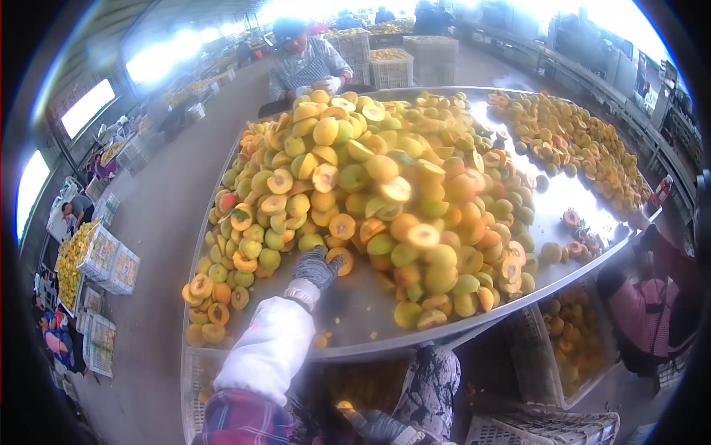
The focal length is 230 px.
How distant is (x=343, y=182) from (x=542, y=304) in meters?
0.76

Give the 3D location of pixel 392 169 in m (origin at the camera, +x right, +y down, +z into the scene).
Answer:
(0.051, -0.117, 0.434)

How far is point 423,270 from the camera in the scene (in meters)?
0.46

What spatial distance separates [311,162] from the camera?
0.47 m

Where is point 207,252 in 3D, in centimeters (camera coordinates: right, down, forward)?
(-49.3, 7.0, 58.0)

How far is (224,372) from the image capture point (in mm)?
199

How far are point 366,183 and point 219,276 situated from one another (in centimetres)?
45.2

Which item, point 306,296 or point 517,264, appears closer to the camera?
point 306,296

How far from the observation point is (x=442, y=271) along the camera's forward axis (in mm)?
414

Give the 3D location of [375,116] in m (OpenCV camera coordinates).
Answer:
(0.022, -0.287, 0.529)

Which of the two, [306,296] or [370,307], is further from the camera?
[370,307]

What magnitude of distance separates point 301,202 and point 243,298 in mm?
305

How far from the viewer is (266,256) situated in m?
0.54

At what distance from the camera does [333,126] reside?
44.3 centimetres

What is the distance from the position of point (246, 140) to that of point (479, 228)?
90.7 centimetres

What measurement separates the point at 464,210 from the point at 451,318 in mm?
235

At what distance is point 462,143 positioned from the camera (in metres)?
0.61

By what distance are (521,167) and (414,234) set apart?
2.108ft

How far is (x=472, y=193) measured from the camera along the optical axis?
49.1 centimetres

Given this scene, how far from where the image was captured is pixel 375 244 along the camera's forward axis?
0.49m
